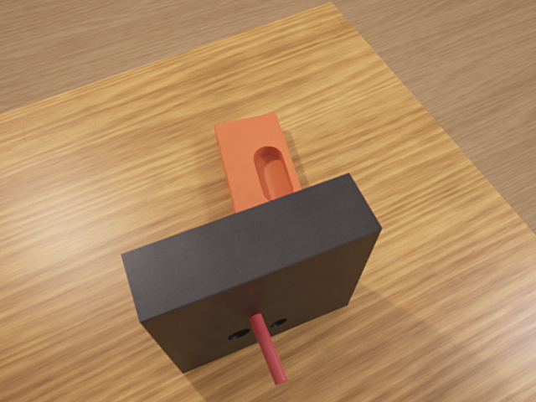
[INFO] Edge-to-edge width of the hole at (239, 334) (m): 0.014
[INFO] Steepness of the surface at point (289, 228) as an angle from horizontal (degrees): 0
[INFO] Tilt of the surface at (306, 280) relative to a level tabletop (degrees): 90
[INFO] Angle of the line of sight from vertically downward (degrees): 30
